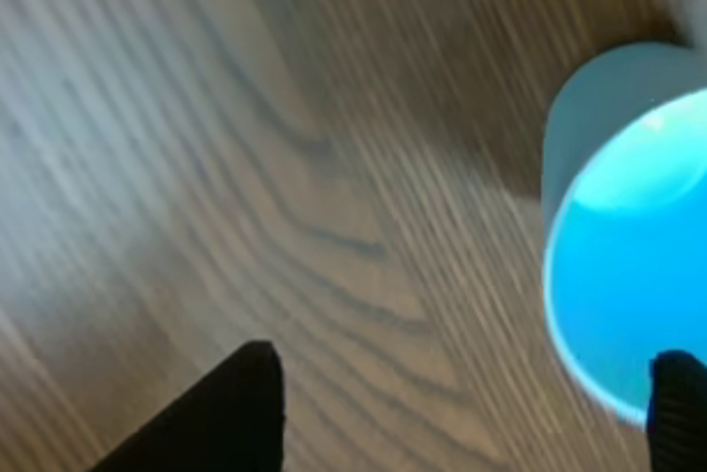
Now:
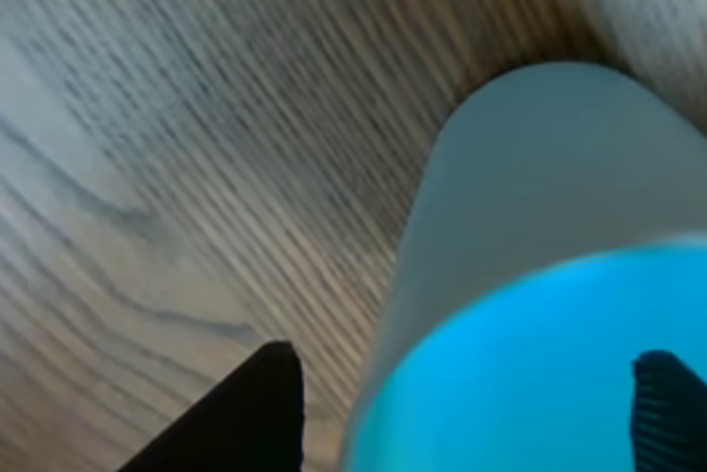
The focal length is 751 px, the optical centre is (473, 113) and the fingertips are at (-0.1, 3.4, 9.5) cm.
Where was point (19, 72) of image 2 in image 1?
[251, 18]
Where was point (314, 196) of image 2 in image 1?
[454, 139]
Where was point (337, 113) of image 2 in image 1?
[482, 73]
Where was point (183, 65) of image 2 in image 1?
[374, 23]
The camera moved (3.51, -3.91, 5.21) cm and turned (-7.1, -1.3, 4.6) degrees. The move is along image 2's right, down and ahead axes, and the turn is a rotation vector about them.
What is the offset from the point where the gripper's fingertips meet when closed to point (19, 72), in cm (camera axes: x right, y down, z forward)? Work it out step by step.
Same point in image 1: (251, 18)
Lens distortion: small
With the camera's turn undone = (251, 18) rotated by (7.1, 1.3, -4.6) degrees = (254, -60)
Parallax in x = 254 - 19 = 235 px
Pixels from centre = 254 - 473 = -219 px
Depth = (focal length * move right - pixels from centre * move ahead) / parallax = (751 * 3.51 - (-219) * 5.21) / 235 = (2636.01 - (-1140.99)) / 235 = 3777 / 235 = 16.1 cm
Right of the camera = (x - centre x) * depth / focal length = (19 - 473) * 16.1 / 751 = -9.7 cm
Down from the camera = (y - centre y) * depth / focal length = (72 - 113) * 16.1 / 751 = -0.9 cm
From the fingertips = (right, down, depth) - fingertips = (-9.7, -0.9, 16.1) - (-0.1, 3.4, 9.5) = (-9.6, -4.3, 6.6) cm
Would the fingertips close on that exact spot? no
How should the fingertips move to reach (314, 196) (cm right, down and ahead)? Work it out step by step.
Same point in image 1: (454, 139)
Lens distortion: small
With the camera's turn undone = (454, 139) rotated by (7.1, 1.3, -4.6) degrees = (469, 47)
Parallax in x = 469 - 314 = 155 px
Pixels from centre = 469 - 473 = -4 px
Depth = (focal length * move right - pixels from centre * move ahead) / parallax = (751 * 3.51 - (-4) * 5.21) / 155 = (2636.01 - (-20.84)) / 155 = 2656.85 / 155 = 17.1 cm
Right of the camera = (x - centre x) * depth / focal length = (314 - 473) * 17.1 / 751 = -3.6 cm
Down from the camera = (y - centre y) * depth / focal length = (196 - 113) * 17.1 / 751 = 1.9 cm
From the fingertips = (right, down, depth) - fingertips = (-3.6, 1.9, 17.1) - (-0.1, 3.4, 9.5) = (-3.5, -1.5, 7.6) cm
Would the fingertips close on that exact spot? no
